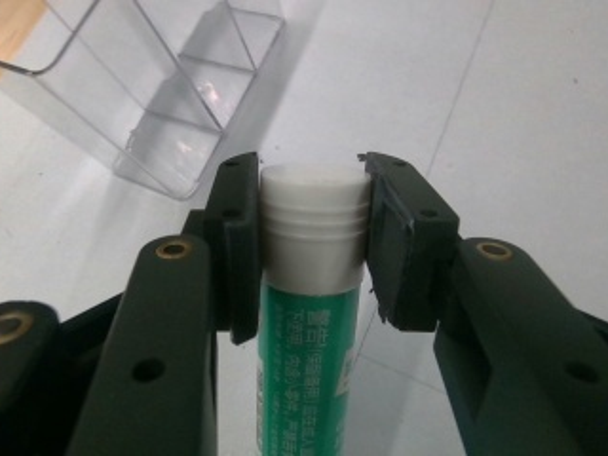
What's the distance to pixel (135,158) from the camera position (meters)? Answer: about 0.18 m
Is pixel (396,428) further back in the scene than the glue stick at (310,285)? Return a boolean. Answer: true
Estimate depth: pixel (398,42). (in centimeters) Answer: about 23 cm
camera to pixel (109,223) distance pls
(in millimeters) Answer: about 225 mm
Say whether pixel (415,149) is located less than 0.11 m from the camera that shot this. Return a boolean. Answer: false
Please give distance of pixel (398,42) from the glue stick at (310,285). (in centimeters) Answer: about 18 cm
